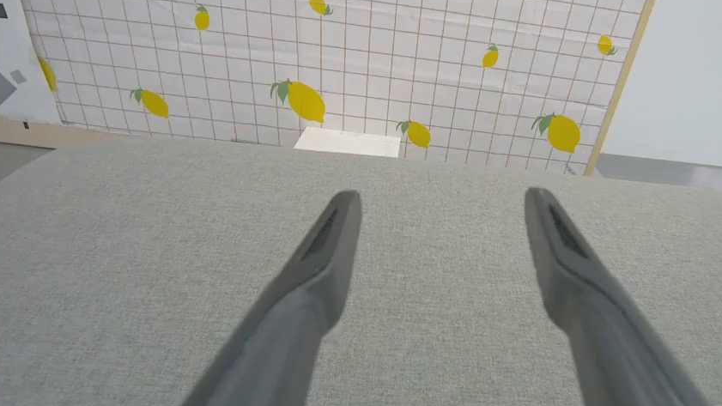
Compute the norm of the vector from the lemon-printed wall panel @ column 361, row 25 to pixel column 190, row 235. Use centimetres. ~63.9 centimetres
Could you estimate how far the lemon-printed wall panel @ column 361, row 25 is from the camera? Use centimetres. ~82.6 centimetres
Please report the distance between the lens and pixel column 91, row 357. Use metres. ~0.247 metres
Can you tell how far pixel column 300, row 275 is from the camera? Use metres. ~0.082 metres
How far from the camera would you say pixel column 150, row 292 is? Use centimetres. ~28.4 centimetres
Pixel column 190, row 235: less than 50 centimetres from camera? Yep
